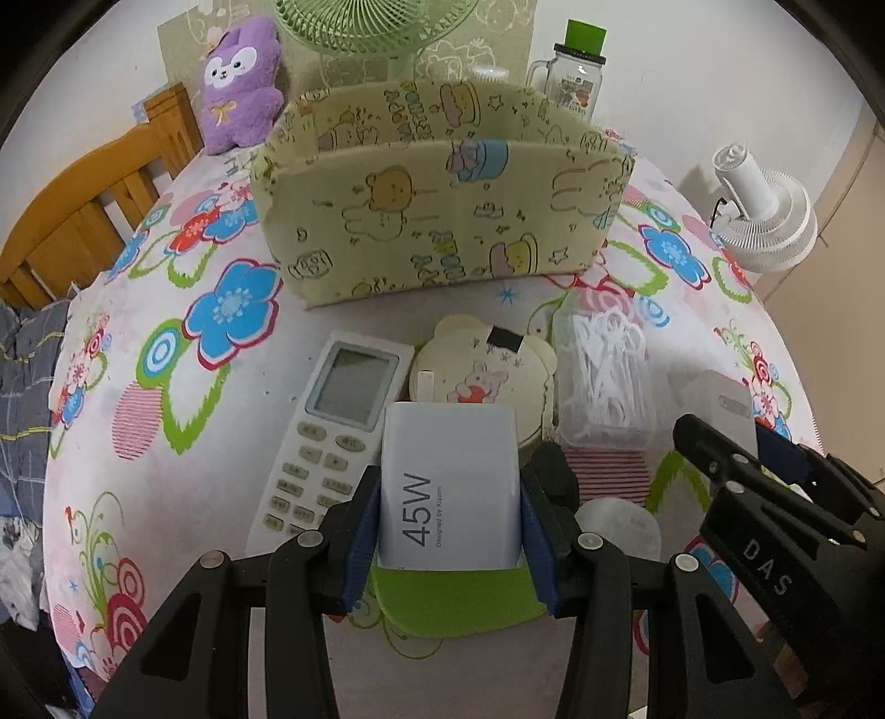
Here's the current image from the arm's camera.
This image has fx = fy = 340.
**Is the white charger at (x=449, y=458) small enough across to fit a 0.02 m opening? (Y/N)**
N

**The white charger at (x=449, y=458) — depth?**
approximately 0.106 m

